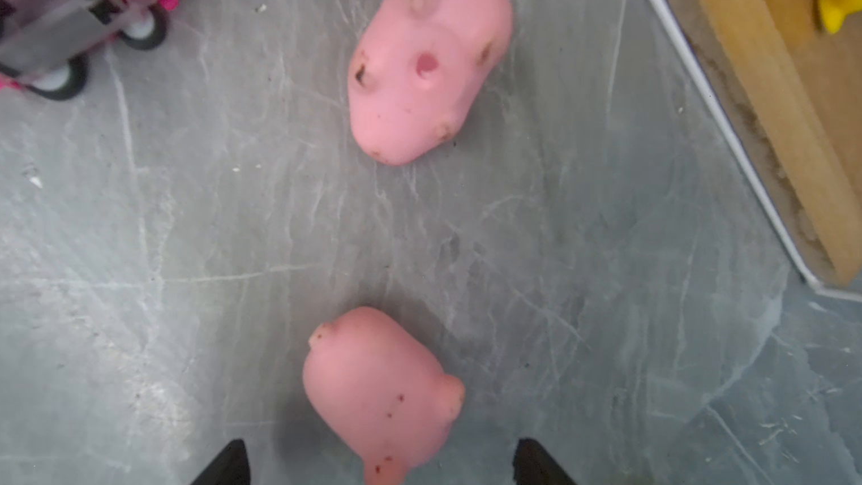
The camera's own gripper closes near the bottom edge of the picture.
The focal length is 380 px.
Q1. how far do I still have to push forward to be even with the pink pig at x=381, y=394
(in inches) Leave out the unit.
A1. 0.2

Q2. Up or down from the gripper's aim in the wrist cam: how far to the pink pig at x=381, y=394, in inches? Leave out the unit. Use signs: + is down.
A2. -0.6

